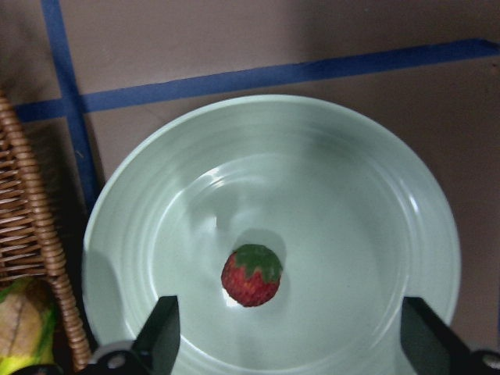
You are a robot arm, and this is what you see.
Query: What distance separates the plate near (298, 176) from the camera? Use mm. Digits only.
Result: 210
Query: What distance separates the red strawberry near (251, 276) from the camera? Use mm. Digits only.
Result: 208
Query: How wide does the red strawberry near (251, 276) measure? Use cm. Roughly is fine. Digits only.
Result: 4
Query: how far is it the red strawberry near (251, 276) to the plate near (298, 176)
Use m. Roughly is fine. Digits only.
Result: 0.06
